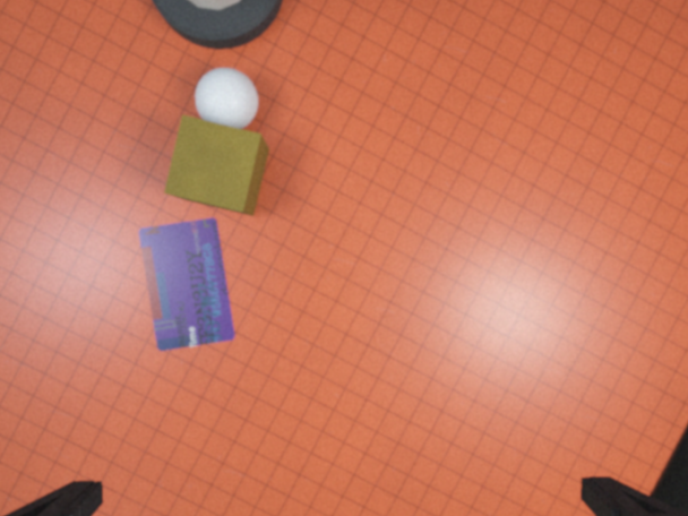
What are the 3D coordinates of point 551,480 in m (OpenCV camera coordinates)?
(0.149, 0.159, 0.382)

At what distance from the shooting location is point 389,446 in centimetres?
37.8

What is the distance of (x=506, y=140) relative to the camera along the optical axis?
37.6 cm

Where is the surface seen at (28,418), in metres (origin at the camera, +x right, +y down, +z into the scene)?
(-0.217, 0.110, 0.369)

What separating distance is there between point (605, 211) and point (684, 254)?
0.07 meters

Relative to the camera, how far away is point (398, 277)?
1.232 ft

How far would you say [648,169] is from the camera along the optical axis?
380 millimetres

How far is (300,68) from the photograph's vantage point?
1.215ft

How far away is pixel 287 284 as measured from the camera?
37.3cm

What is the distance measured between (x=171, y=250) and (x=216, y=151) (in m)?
0.09

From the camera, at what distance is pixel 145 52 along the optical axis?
36.7 cm

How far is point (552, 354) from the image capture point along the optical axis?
38.0 centimetres

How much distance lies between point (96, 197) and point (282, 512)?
0.25 metres

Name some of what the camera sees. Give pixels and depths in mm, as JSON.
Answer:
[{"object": "ball", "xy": [226, 97], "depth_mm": 330}, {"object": "card", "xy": [187, 284], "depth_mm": 370}, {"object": "cube", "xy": [217, 165], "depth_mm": 322}]

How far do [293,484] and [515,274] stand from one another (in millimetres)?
215
